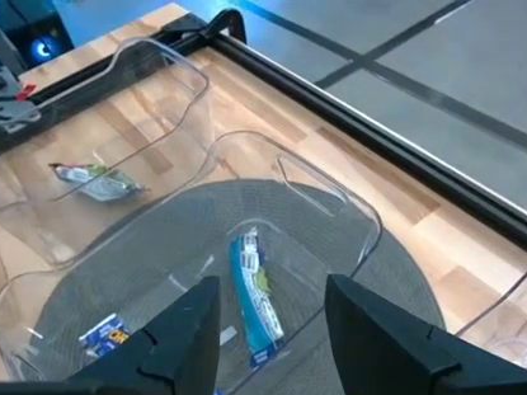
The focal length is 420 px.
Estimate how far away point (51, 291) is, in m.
0.422
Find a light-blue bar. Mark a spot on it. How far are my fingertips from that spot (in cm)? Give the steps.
Where the fingertips would meet: pixel (283, 298), depth ≈ 10.9 cm
Light-blue bar: pixel (254, 295), depth ≈ 35.1 cm
Ahead = object depth − fingertip depth = 35.1 − 10.9 = 24.2 cm
Right of the fingertips ≈ -0.1 cm
Down from the fingertips ≈ 3.8 cm
Straight-line distance = √(ahead² + right² + down²) = √(24.2² + (-0.1)² + 3.8²) = 24.5 cm
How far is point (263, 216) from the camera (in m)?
0.440
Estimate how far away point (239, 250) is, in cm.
38.0
